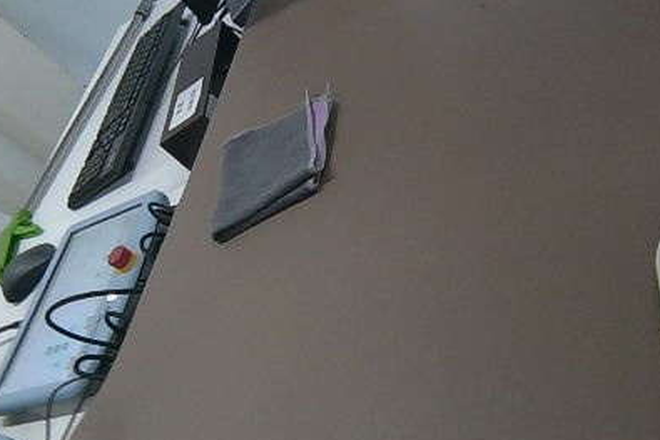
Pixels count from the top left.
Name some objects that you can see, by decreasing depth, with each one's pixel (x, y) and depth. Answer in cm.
1. black box: [203, 71], 96.8 cm
2. folded gray cloth: [268, 169], 64.8 cm

